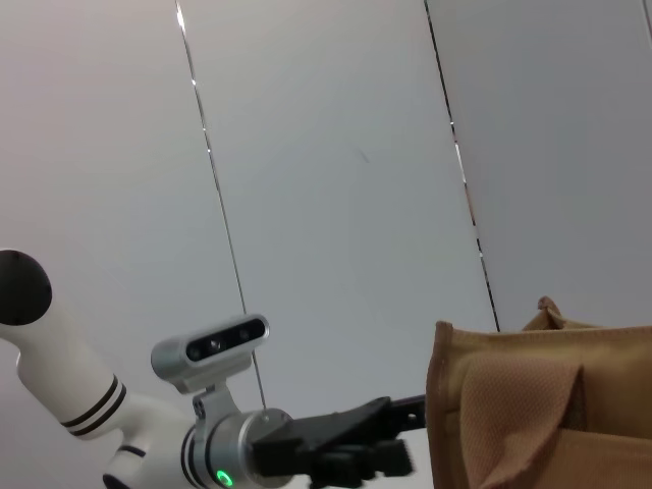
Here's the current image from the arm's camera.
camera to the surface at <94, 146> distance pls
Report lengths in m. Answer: about 0.832 m
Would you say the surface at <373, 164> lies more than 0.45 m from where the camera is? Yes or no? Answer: yes
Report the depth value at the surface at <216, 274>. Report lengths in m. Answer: about 0.874 m
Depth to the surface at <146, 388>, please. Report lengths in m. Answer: about 0.838 m
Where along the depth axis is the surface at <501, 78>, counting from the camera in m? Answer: about 0.885 m
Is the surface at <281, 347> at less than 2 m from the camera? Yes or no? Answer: yes
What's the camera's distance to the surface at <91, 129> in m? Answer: about 0.832 m
